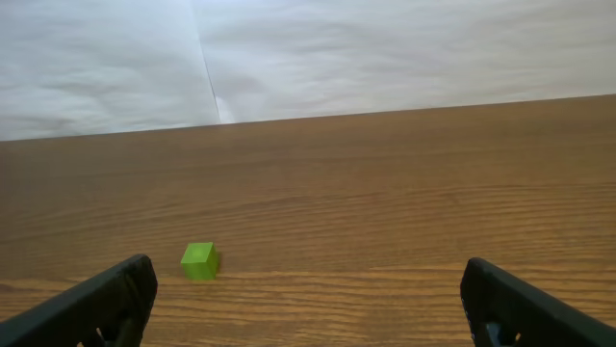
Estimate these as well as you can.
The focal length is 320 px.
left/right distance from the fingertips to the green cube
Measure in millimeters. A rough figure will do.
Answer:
left by 115 millimetres
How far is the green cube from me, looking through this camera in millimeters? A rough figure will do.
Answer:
about 306 millimetres
